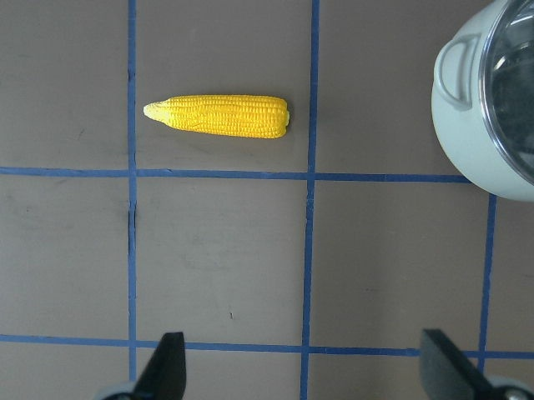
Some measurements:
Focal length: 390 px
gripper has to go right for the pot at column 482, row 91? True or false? True.
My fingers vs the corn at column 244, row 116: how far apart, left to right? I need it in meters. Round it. 0.04 meters left.
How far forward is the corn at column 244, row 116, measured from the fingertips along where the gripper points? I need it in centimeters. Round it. 32 centimeters.
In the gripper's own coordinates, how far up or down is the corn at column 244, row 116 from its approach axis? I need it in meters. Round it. 0.13 meters up.
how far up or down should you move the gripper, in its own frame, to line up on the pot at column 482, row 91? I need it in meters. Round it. 0.14 meters up.
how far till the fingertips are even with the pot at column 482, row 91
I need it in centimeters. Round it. 22 centimeters.
